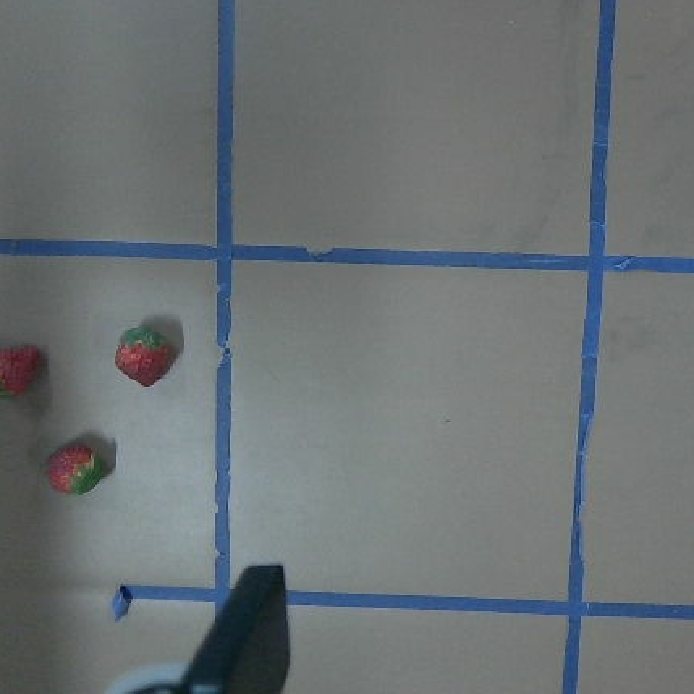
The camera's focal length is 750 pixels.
Distance between end-effector fingertips and the strawberry at 7,371?
43 centimeters.
